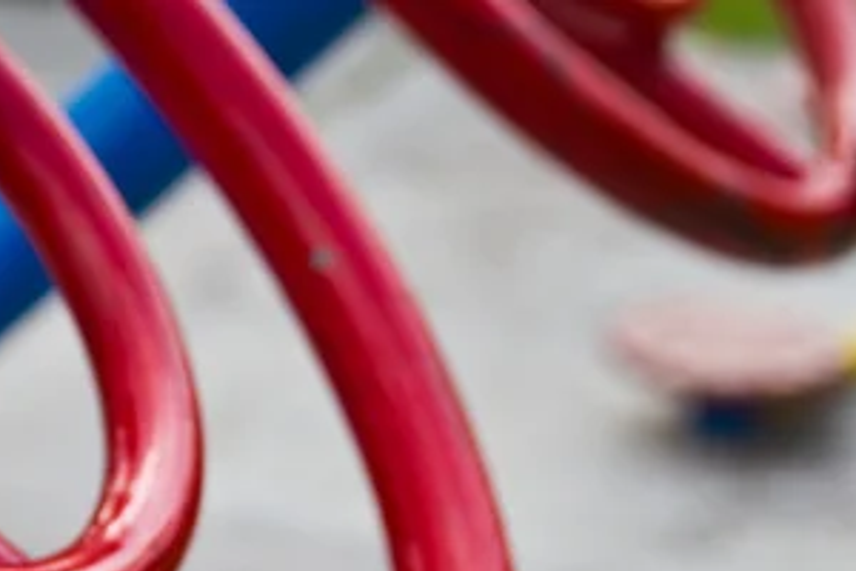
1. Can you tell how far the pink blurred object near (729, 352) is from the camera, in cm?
The pink blurred object near (729, 352) sits about 388.2 cm away.
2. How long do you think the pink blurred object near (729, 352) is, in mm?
Best guess, 300 mm.
